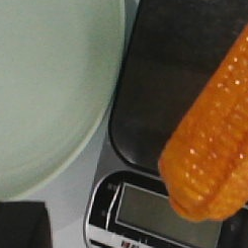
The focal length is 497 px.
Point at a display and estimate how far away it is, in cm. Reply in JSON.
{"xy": [166, 216], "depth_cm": 25.3}
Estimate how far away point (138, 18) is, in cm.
24.9
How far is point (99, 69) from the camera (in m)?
0.276
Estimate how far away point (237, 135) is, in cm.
19.3
